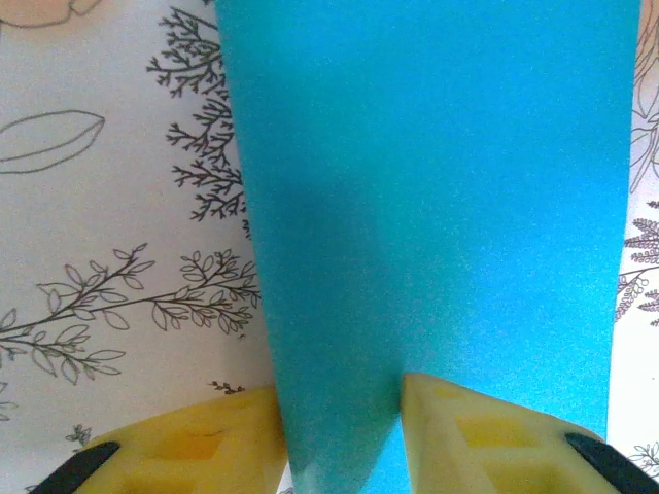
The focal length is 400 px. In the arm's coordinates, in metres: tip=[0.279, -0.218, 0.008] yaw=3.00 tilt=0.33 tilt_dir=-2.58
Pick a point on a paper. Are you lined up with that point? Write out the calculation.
Paper: pixel (131, 318)
Where the gripper would land: (340, 394)
Offset right in the picture ≈ -0.042 m
Offset up in the picture ≈ 0.025 m
Picture right, in the arm's axes = (cos(yaw), sin(yaw)) = (cos(3.00), sin(3.00)) = (-0.990, 0.141)
Picture up, in the arm's axes = (-sin(yaw), cos(yaw)) = (-0.141, -0.990)
Move = offset right × picture right + offset up × picture up = -0.042 × (-0.990, 0.141) + 0.025 × (-0.141, -0.990) = (0.038, -0.031) m
Goal = tip + move = (0.279, -0.218) + (0.038, -0.031) = (0.317, -0.249) m
Length of the move = √(0.038² + (-0.031)²) = 0.049 m
Lined up (within 0.02 m)? 0.049 ≥ 0.02, so no
